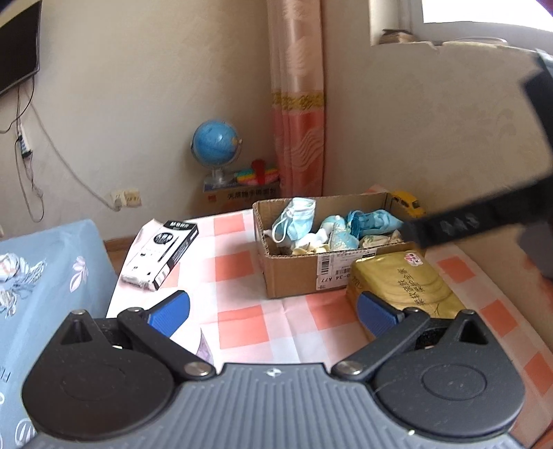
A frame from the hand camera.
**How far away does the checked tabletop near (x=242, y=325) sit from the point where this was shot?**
11.3 in.

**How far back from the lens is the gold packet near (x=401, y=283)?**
9.6 in.

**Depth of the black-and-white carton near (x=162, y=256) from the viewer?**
14.7 in.

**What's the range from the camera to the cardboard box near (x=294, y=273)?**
11.6 in.

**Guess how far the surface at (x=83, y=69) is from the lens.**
30.9 in.

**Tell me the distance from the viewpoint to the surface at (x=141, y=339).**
2.8 in.

